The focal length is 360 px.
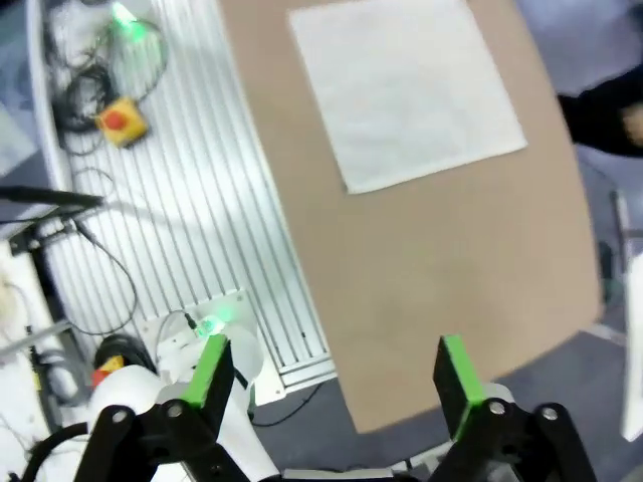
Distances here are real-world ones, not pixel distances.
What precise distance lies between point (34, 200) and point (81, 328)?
15.74 inches

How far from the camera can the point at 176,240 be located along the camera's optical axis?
26.65 inches

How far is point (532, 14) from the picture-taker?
1495 mm

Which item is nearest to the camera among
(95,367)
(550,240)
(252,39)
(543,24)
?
(252,39)

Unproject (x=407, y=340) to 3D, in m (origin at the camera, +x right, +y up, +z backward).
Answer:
(0.142, -0.154, -0.588)

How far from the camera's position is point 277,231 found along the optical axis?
69.8cm

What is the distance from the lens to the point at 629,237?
1.59 metres

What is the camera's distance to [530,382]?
1.62 metres

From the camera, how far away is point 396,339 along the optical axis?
1.923 feet

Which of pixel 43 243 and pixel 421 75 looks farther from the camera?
pixel 43 243

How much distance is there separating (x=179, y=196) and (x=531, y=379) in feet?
6.08

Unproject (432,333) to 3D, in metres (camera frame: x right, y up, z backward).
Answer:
(0.187, -0.145, -0.592)

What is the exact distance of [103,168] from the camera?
65.1 centimetres

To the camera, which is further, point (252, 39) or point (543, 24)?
point (543, 24)

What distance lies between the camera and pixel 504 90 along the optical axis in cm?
58.2

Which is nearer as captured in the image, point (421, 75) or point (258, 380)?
point (421, 75)

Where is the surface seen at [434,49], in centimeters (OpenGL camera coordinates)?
(19.9, 35.6, -56.3)

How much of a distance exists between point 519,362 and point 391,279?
12.82 inches

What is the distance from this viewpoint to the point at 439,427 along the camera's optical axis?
62.32 inches

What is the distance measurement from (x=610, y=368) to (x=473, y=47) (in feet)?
7.23

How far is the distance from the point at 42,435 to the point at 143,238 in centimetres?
60.5

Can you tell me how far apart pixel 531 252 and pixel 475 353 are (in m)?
0.22

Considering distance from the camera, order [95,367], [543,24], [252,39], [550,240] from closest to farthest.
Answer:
[252,39] < [550,240] < [95,367] < [543,24]
